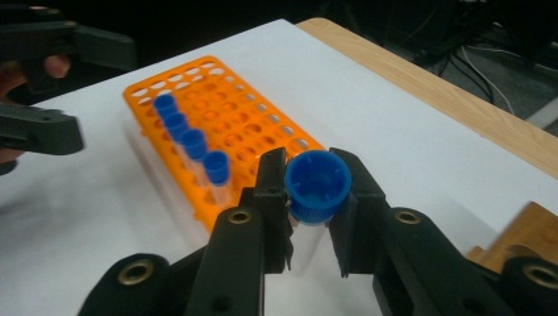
- viewer distance to the blue-capped tube at (x=317, y=186): 3.5 inches
- 3D dist pixel (x=511, y=69) to the blue-capped tube at (x=317, y=186): 75.2 inches
- line length pixel (x=79, y=294) to pixel (x=354, y=296): 8.8 inches
- 3D dist pixel (x=544, y=121) to pixel (x=19, y=253): 64.7 inches
- camera proximity pixel (x=19, y=253) vs pixel (x=523, y=53): pixel (x=19, y=253)
- less depth (pixel (x=511, y=69) vs pixel (x=79, y=294)): pixel (x=79, y=294)
